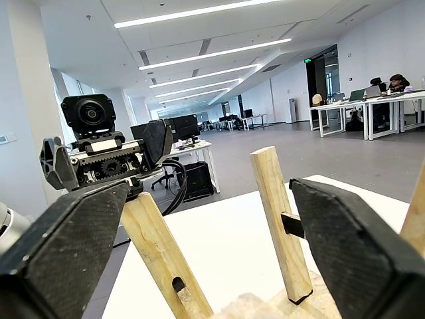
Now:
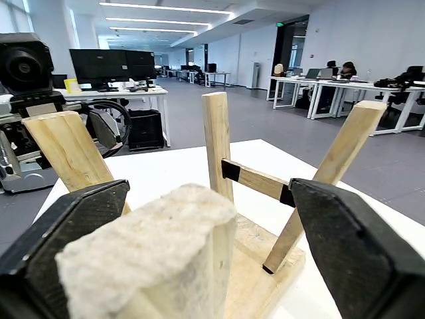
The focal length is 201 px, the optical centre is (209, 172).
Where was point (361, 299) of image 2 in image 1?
on the gripper
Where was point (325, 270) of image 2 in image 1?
on the gripper
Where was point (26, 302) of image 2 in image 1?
on the gripper
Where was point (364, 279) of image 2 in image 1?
on the gripper
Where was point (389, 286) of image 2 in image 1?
on the gripper
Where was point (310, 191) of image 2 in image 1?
on the gripper
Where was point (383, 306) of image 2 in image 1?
on the gripper
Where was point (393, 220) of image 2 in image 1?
out of view
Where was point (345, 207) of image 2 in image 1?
on the gripper
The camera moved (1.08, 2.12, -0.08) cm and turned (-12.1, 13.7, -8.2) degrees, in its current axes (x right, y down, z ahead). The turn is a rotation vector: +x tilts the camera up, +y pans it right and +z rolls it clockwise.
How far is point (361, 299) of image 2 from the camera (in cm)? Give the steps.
Match in image 1: it moves with the camera, so can't triangulate
Depth ≈ 5.8 cm
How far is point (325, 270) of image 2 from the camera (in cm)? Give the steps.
Match in image 1: it moves with the camera, so can't triangulate
Depth ≈ 7.2 cm
